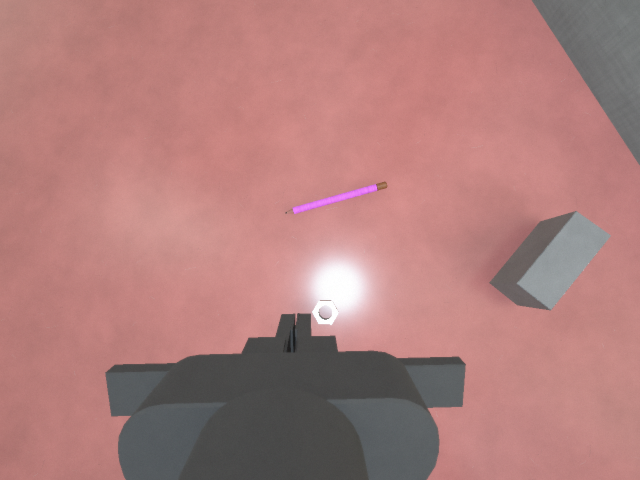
### For this image, is the pen seen at (337, 198) less than 18 centimetres away from the camera?
No

### How far from the camera would you say the nut seen at (320, 317) is? I need it in centimeters.
Approx. 31.5 centimetres

### Along the viewing direction, how far away is the spot at (462, 171)? I need it in centimeters.
Approx. 33.7 centimetres

### Who's closer to the camera, the block seen at (549, 260) or the spot at (80, 252)?
The block seen at (549, 260)

### Please report the distance between the lens and the spot at (493, 128). I need it in centimeters.
Approx. 34.1 centimetres

### In this picture, how far from the camera is the spot at (633, 39)? I need it in centimeters.
Approx. 36.3 centimetres

### Hey, which is nearer the camera, the spot at (69, 141) or the spot at (399, 346)?
The spot at (399, 346)

### What's the camera's distance to the spot at (227, 301)? I need it in centimeters.
Approx. 33.8 centimetres

